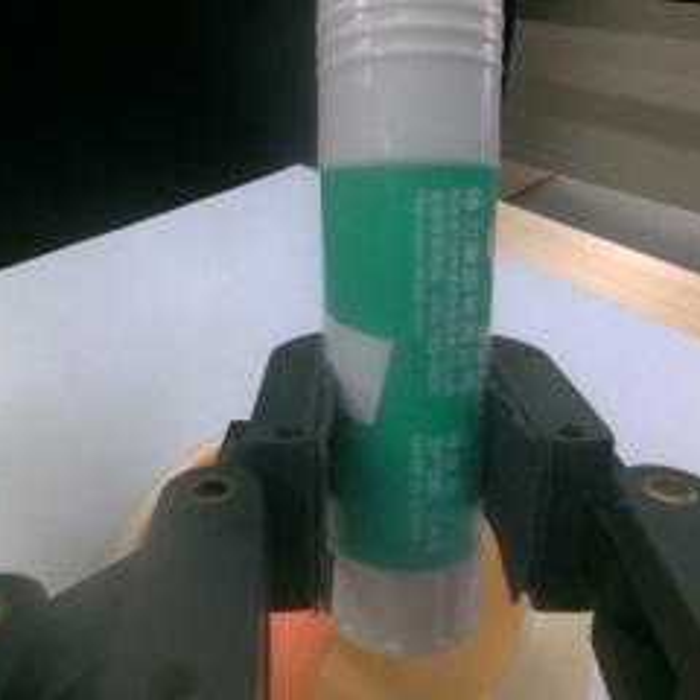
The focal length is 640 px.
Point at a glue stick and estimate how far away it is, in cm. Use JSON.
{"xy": [406, 51], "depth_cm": 8.0}
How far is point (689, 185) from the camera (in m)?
1.339
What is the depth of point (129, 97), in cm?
63.5
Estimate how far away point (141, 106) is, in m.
0.647
